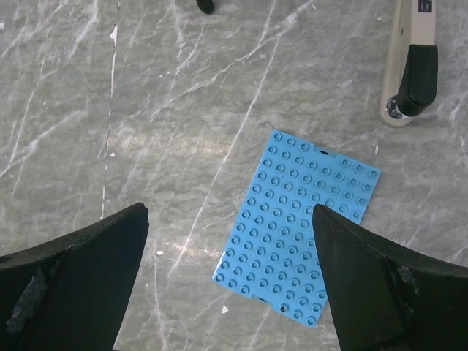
**Say which of the stapler at (409, 66) and the blue tray at (296, 241) is closer to the gripper's fingertips.**
the blue tray

